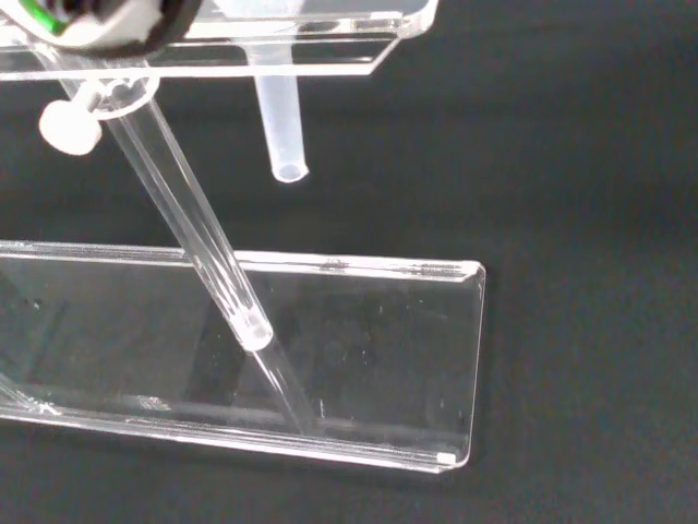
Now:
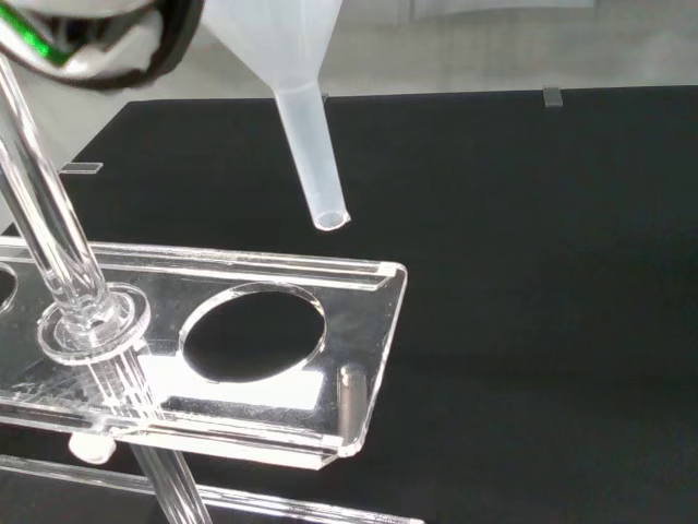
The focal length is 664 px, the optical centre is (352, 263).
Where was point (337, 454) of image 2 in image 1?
[398, 37]
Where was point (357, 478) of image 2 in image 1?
[398, 232]
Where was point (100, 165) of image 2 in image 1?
out of view
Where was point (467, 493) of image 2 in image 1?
[524, 235]
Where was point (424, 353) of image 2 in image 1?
[465, 101]
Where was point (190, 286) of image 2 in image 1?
out of view
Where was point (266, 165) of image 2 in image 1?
out of view
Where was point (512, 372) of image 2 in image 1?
[569, 110]
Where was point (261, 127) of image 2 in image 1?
out of view
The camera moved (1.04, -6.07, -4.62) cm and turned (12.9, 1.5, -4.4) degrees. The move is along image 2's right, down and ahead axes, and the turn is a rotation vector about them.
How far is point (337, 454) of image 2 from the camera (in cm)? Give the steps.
In image 1: (398, 37)
Lens distortion: small
Without the rotation = (398, 37) rotated by (-12.9, -1.5, 4.4) degrees = (390, 198)
Parallax in y = 198 - 454 = -256 px
Pixels from centre = 198 - 263 = -65 px
Depth = (focal length · move down - pixels from centre · move ahead) / parallax = (664 · (-6.07) - (-65) · (-4.62)) / (-256) = (-4030.48 - 300.3) / (-256) = -4330.78 / (-256) = 16.9 cm
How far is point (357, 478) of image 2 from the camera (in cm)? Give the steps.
In image 1: (398, 232)
Lens distortion: small
Without the rotation = (398, 232) rotated by (-12.9, -1.5, 4.4) degrees = (378, 386)
Parallax in y = 386 - 478 = -92 px
Pixels from centre = 386 - 263 = 123 px
Depth = (focal length · move down - pixels from centre · move ahead) / parallax = (664 · (-6.07) - 123 · (-4.62)) / (-92) = (-4030.48 - (-568.26)) / (-92) = -3462.22 / (-92) = 37.6 cm
